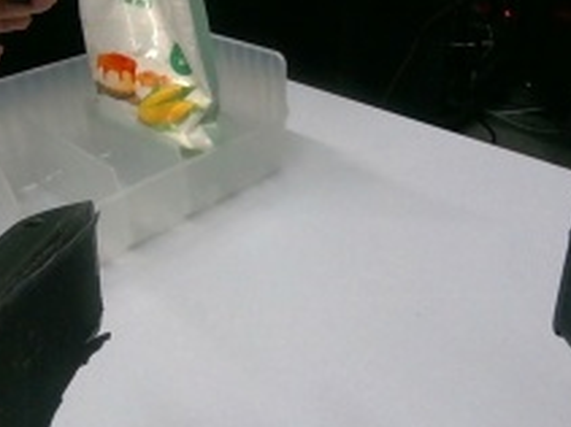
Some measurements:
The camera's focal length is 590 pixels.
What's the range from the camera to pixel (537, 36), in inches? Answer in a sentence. Along the camera's viewing axis, pixel (537, 36) is 80.9 in out.
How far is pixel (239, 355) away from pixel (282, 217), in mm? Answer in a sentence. The distance from pixel (239, 355) to pixel (282, 217) is 136 mm.
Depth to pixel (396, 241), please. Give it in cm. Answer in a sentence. The distance from the camera to pixel (396, 241) is 40.6 cm.
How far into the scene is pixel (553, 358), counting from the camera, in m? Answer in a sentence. The z-distance from the camera to pixel (553, 358) is 0.317 m.
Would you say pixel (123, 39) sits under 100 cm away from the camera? yes
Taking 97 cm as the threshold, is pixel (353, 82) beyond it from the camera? yes
